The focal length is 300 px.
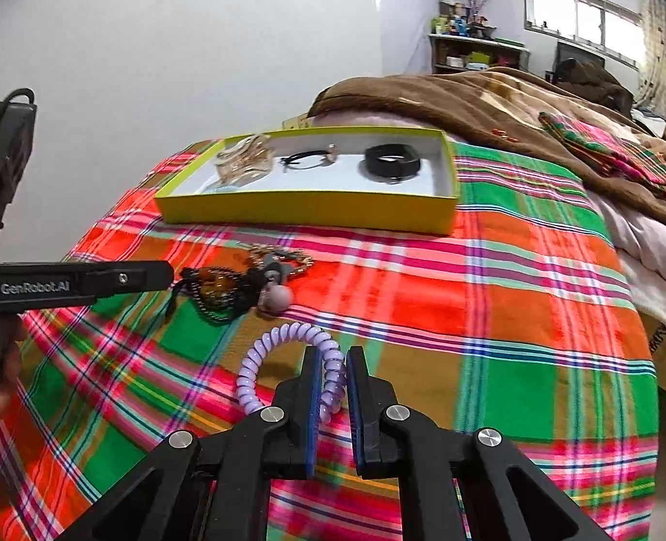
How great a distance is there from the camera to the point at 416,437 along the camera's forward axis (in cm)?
6.6

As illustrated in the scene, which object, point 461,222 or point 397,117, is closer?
point 461,222

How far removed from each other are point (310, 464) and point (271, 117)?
126.8 centimetres

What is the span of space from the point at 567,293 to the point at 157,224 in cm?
36.6

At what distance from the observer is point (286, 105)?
1.125m

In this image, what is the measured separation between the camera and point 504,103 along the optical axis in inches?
22.13

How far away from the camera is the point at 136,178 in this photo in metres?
0.789

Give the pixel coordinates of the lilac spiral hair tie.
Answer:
[285,358]

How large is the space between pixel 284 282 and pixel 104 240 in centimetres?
24.9

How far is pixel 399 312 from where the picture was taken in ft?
0.539

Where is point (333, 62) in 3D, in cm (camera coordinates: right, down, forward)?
(0.6, -101.2, 118.3)

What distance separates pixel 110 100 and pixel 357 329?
0.980 meters

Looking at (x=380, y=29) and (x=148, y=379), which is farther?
(x=380, y=29)

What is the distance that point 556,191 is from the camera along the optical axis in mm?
245

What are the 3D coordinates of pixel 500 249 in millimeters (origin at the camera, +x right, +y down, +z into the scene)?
(121, -16, 190)

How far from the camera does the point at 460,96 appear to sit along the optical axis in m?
0.519

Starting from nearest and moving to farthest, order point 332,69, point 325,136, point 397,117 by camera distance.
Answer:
point 325,136, point 397,117, point 332,69

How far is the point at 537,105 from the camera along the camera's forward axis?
60.7 cm
